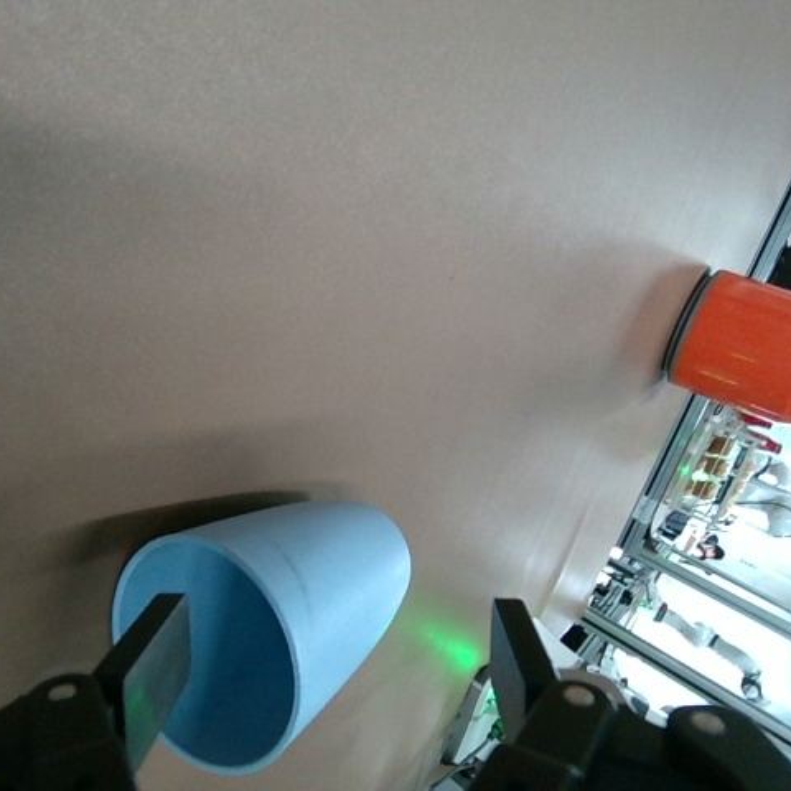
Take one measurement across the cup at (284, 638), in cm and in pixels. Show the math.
Physical size ≈ 6.8 cm
Edge pixels: (225, 519), (321, 711)
Size in the image = sqrt((321 - 225)^2 + (711 - 519)^2) = 215 px
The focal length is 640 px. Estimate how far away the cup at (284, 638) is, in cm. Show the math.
Depth = focal length * physical size / size in the image = 640 * 6.8 / 215 = 20.2 cm
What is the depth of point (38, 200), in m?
0.146
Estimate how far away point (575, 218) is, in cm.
42.1
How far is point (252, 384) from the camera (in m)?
0.232
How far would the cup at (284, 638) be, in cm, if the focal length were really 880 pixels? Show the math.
Depth = focal length * physical size / size in the image = 880 * 6.8 / 215 = 27.8 cm
